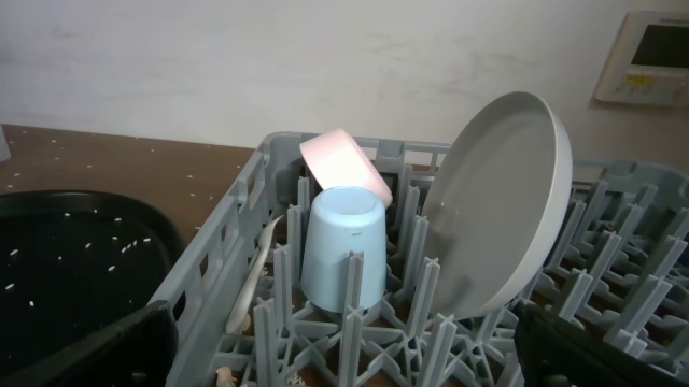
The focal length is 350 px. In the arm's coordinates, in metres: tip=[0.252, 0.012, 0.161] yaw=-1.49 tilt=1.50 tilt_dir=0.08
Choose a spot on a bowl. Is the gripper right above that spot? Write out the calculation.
Bowl: at (345, 161)
Spot straight below the gripper: below the image
Gap right in the image ≈ 0.004 m
Gap up in the image ≈ 0.242 m
Image right, in the arm's axes = (cos(yaw), sin(yaw)) = (cos(-1.49), sin(-1.49)) = (0.081, -0.997)
Image up, in the arm's axes = (-sin(yaw), cos(yaw)) = (0.997, 0.081)
Move = gap right * image right + gap up * image up = 0.004 * (0.081, -0.997) + 0.242 * (0.997, 0.081) = (0.242, 0.016) m
Target = tip + move = (0.252, 0.012) + (0.242, 0.016) = (0.494, 0.028) m
Distance to move = sqrt(0.242^2 + 0.016^2) = 0.243 m
Lined up (within 0.02 m)? 0.243 >= 0.02, so no
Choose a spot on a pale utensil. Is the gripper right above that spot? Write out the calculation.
Pale utensil: at (253, 273)
Spot straight below the gripper: below the image
Gap right in the image ≈ -0.073 m
Gap up in the image ≈ 0.174 m
Image right, in the arm's axes = (cos(yaw), sin(yaw)) = (cos(-1.49), sin(-1.49)) = (0.081, -0.997)
Image up, in the arm's axes = (-sin(yaw), cos(yaw)) = (0.997, 0.081)
Move = gap right * image right + gap up * image up = -0.073 * (0.081, -0.997) + 0.174 * (0.997, 0.081) = (0.168, 0.087) m
Target = tip + move = (0.252, 0.012) + (0.168, 0.087) = (0.420, 0.099) m
Distance to move = sqrt(0.168^2 + 0.087^2) = 0.189 m
Lined up (within 0.02 m)? 0.189 >= 0.02, so no
